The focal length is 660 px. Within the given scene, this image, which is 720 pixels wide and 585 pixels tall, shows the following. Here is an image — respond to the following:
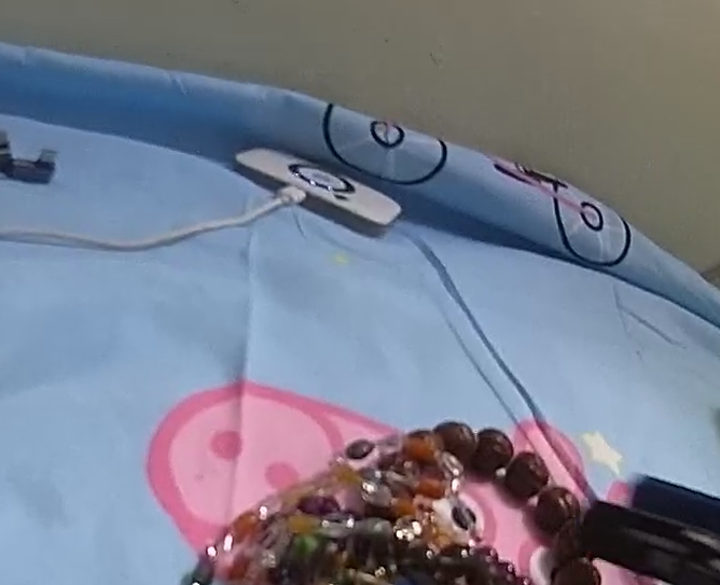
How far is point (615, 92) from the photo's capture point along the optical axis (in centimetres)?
43.4

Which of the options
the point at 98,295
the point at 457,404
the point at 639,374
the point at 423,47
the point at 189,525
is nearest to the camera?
the point at 189,525

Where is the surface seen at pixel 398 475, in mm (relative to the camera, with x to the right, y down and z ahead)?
(13, 54, 197)

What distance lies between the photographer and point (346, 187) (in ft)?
1.32

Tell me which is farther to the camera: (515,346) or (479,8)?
(479,8)

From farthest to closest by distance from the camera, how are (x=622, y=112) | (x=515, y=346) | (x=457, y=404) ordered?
1. (x=622, y=112)
2. (x=515, y=346)
3. (x=457, y=404)

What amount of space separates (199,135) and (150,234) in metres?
0.12

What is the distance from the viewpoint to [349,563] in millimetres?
158

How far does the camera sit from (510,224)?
435 millimetres

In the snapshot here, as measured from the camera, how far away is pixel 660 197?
0.48 meters

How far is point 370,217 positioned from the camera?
0.38 metres

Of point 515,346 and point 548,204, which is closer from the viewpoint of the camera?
point 515,346

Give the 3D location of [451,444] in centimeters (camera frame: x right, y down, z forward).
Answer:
(3.3, 5.1, 22.8)

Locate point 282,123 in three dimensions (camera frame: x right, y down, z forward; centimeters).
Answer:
(-4.3, -10.5, 40.0)

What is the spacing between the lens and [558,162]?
18.02 inches

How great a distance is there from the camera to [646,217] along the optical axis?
487mm

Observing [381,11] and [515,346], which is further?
[381,11]

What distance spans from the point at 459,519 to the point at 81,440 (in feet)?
0.42

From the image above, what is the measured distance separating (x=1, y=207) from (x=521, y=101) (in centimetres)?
32.9

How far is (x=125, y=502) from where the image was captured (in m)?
0.17

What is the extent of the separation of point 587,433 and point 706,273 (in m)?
0.31

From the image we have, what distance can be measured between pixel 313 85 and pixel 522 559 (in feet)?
1.01

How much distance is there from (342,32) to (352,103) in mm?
48
